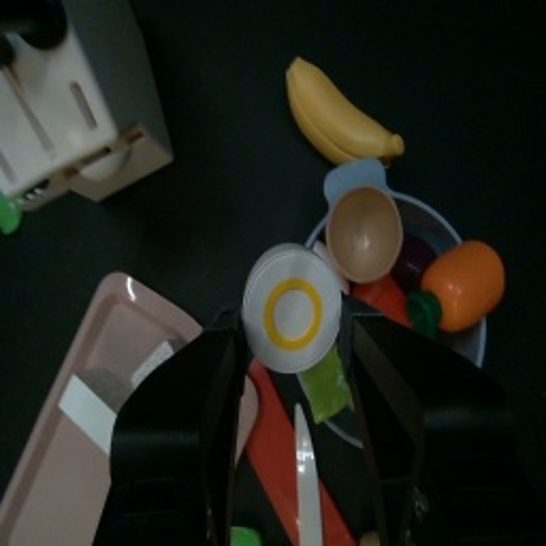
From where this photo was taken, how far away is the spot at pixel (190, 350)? 100 millimetres.
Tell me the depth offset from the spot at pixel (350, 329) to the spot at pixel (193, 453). -47 millimetres.
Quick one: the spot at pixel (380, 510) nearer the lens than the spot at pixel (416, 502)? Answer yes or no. No.
